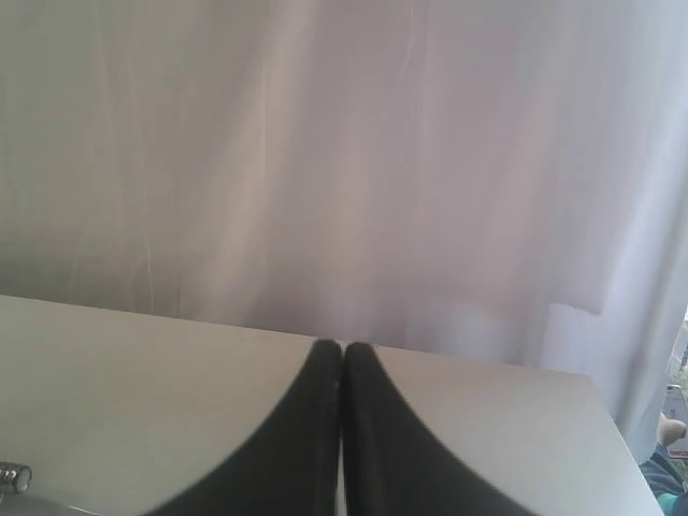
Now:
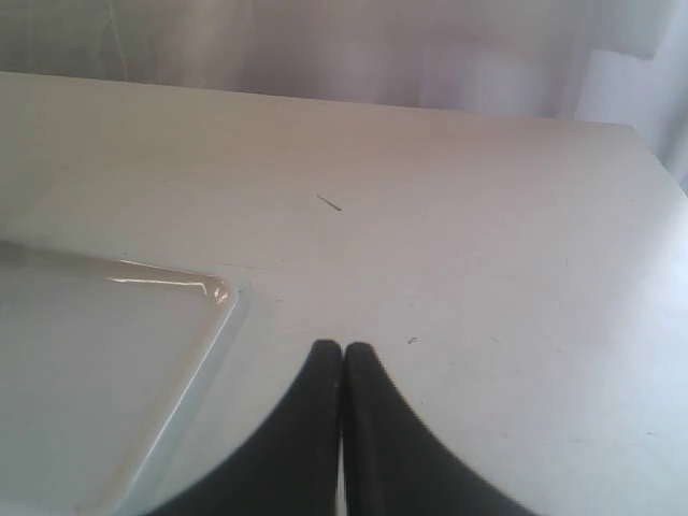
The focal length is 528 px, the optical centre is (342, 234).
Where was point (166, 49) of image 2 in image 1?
[190, 285]
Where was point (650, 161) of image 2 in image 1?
[604, 415]
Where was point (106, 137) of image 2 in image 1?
[132, 372]
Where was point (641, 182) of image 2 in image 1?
[595, 439]
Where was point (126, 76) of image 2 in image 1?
[152, 304]
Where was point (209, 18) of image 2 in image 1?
[230, 264]
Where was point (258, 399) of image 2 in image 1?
out of view
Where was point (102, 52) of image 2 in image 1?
[135, 284]
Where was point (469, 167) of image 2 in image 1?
[447, 415]
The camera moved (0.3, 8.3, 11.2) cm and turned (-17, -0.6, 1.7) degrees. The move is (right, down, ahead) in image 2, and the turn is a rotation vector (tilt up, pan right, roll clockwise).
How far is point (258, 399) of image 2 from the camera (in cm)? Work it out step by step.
Match in image 1: out of view, so can't triangulate
Estimated depth: about 29.6 cm
